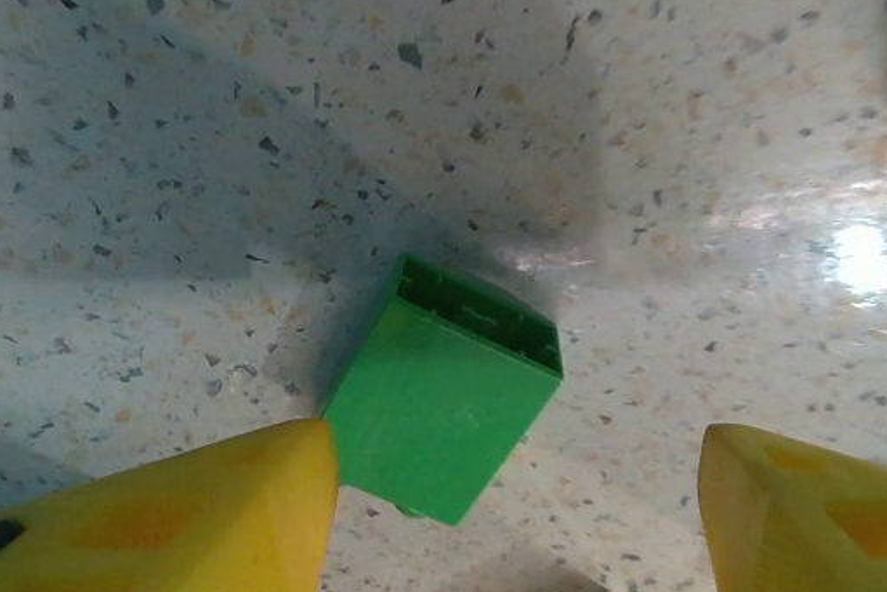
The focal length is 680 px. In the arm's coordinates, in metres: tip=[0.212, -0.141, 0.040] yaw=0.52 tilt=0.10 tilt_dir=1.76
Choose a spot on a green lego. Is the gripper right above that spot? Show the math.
Green lego: at (443, 386)
Where the gripper would land: (513, 383)
Gap right in the image ≈ -0.012 m
Gap up in the image ≈ 0.000 m
Image right, in the arm's axes = (cos(yaw), sin(yaw)) = (cos(0.52), sin(0.52)) = (0.868, 0.497)
Image up, in the arm's axes = (-sin(yaw), cos(yaw)) = (-0.497, 0.868)
Move = gap right × image right + gap up × image up = -0.012 × (0.868, 0.497) + 0.000 × (-0.497, 0.868) = (-0.010, -0.006) m
Goal = tip + move = (0.212, -0.141) + (-0.010, -0.006) = (0.202, -0.147) m
Distance to move = √((-0.010)² + (-0.006)²) = 0.012 m
Lined up (within 0.02 m)? 0.012 < 0.02, so yes
